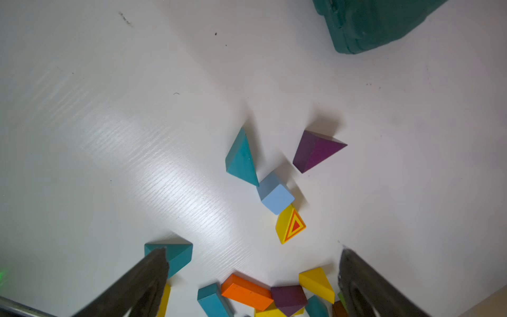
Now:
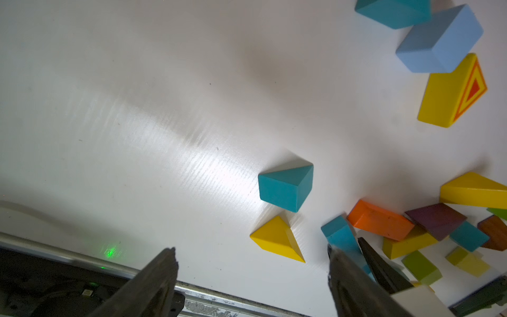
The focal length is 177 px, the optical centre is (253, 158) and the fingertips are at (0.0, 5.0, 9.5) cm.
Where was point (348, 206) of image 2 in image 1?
[222, 277]
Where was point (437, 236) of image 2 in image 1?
[286, 313]
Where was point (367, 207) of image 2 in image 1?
[234, 281]
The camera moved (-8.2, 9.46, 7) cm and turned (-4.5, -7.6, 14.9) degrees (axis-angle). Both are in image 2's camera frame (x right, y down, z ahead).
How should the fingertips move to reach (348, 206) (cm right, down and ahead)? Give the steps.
Match in image 1: (222, 277)
Lens distortion: small
Corrected for the turn = (222, 277) rotated by (4.5, 7.6, -14.9) degrees = (275, 258)
Parallax in x = 275 - 348 = -73 px
Pixels from centre = 275 - 253 = 22 px
Depth = (focal length × move right - pixels from centre × move ahead) / parallax = (177 × (-8.2) - 22 × 7) / (-73) = (-1451.4 - 154) / (-73) = -1605.4 / (-73) = 22.0 cm
Right of the camera ≈ 11.9 cm
Down from the camera ≈ 5.6 cm
From the fingertips = (right, down, depth) - fingertips = (11.9, 5.6, 22.0) - (0.0, 5.0, 9.5) = (11.9, 0.6, 12.5) cm
Is that point where the fingertips would close? no
